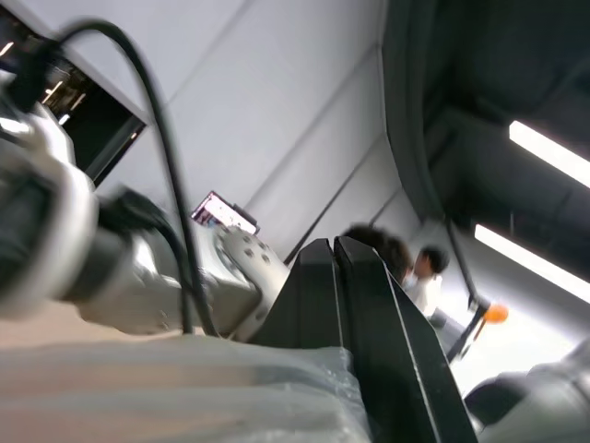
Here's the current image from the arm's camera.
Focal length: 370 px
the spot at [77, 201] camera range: 14 centimeters.
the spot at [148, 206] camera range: 17 centimeters.
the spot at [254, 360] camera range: 6 centimeters.
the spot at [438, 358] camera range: 6 centimeters.
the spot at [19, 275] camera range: 13 centimeters.
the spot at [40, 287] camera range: 13 centimeters.
